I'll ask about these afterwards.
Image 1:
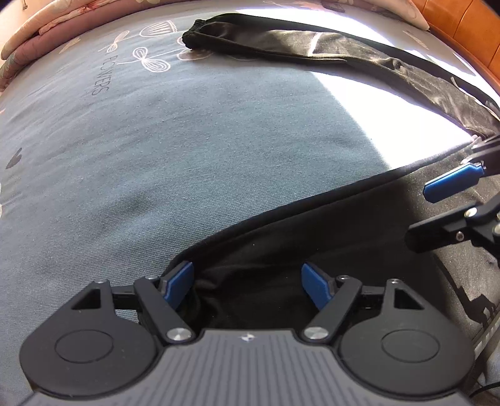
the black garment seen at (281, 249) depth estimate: 16 centimetres
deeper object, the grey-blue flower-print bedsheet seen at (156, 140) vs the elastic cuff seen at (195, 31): The elastic cuff
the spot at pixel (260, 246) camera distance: 16 centimetres
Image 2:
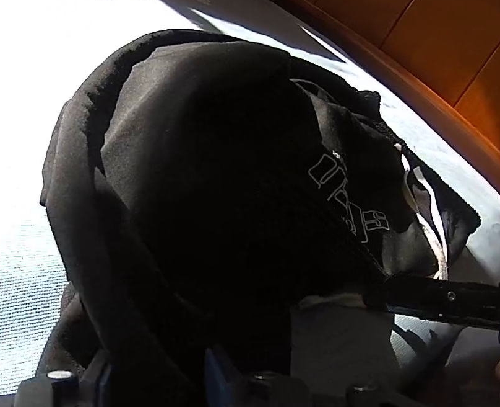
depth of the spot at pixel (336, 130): 36 centimetres
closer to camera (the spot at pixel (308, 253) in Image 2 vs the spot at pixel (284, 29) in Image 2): The spot at pixel (308, 253) in Image 2
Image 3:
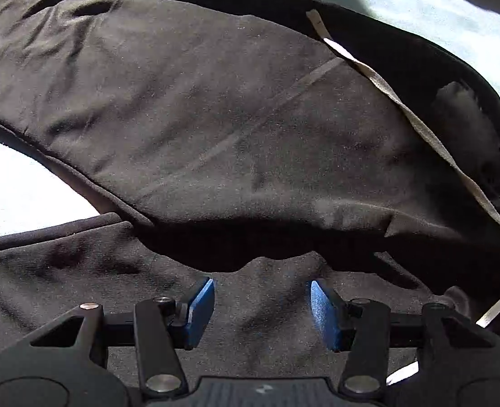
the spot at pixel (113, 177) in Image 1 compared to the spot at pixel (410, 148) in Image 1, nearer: The spot at pixel (113, 177) in Image 1
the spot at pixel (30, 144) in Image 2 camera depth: 23 centimetres
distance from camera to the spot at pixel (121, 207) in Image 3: 22 centimetres
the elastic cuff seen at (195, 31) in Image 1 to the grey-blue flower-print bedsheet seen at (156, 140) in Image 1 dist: 22 centimetres
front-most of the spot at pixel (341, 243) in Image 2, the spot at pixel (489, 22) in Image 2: The spot at pixel (341, 243) in Image 2
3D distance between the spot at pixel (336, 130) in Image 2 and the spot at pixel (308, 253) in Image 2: 14 centimetres
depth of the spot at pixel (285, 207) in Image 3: 22 centimetres
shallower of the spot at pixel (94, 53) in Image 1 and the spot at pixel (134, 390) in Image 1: The spot at pixel (134, 390) in Image 1
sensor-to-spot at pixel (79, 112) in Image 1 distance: 23 centimetres
